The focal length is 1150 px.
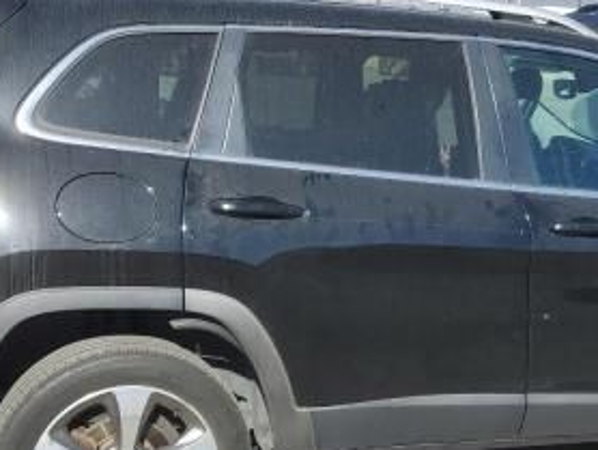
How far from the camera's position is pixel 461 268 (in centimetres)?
363

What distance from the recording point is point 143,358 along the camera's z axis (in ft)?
11.3

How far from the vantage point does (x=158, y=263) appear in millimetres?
3404

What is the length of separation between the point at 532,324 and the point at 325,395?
0.72 meters

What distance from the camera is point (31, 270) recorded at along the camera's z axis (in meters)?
3.33

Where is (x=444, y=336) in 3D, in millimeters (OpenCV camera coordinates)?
(465, 358, 3659)

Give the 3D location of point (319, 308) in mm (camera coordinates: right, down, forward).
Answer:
(63, 258, 3538)

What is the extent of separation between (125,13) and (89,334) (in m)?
0.98

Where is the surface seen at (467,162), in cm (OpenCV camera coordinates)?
(55, -20, 372)

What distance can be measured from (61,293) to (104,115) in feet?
1.80

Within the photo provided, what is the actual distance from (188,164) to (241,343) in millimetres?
559

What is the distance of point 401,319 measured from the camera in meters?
3.61

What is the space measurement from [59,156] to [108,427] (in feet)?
2.71

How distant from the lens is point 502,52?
3839 millimetres

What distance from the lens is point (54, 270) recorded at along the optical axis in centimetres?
334

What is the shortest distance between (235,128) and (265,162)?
0.14 m

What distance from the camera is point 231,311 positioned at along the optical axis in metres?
3.47

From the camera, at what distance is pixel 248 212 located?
347cm
